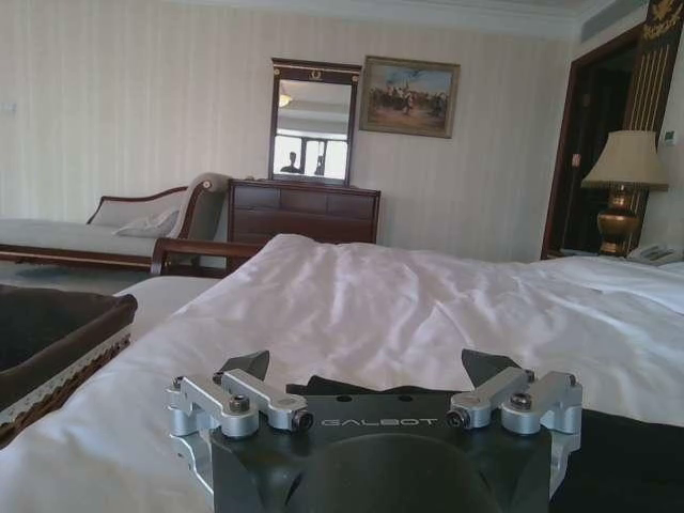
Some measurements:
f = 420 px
What's the depth to the point at column 153, row 238? I need it in metres. Reply in plain English. Answer: 3.02 m or so.
Can you tell how far the point at column 447, row 55 is from the camera? I need it in metres. Reply in plain English. Answer: 3.53 m from the camera.
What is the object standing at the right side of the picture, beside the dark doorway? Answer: A table lamp.
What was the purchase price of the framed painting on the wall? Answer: The photo cannot tell.
Distance from camera: which is greater, the point at column 448, row 312 or the point at column 65, row 359? Reply in plain English. Answer: The point at column 448, row 312 is deeper.
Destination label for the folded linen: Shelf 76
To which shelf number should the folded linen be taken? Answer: Shelf 76.
Which is farther from the spot the photo was taken from, the point at column 224, row 49 or the point at column 632, row 218? Reply in plain English. Answer: Farther: the point at column 224, row 49
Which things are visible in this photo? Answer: A bed with white bedding, a chaise longue, a chest of drawers, a mirror, a framed painting, a lamp, a telephone and a robotic gripper are visible.
